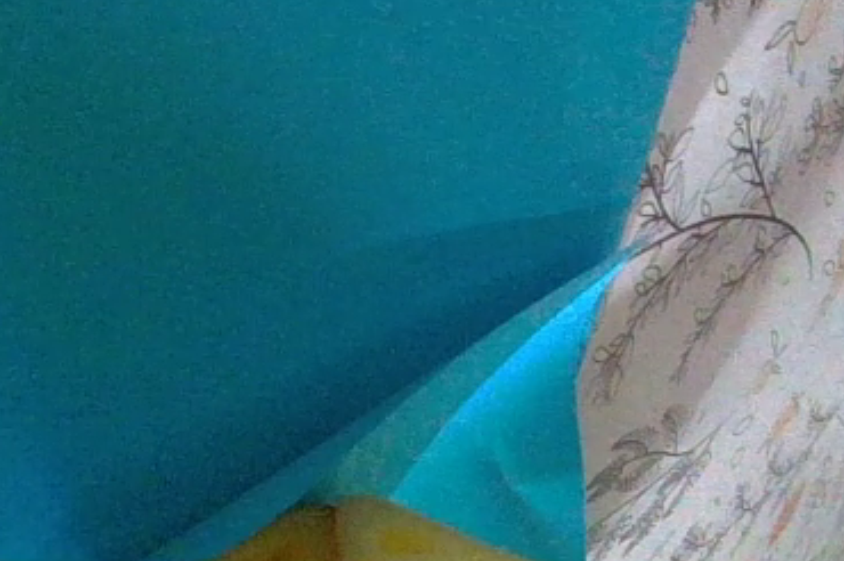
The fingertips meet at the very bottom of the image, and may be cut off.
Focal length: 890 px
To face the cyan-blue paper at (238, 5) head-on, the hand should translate 0.8 cm left and 5.8 cm up.
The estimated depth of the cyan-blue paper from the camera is 6.3 cm.
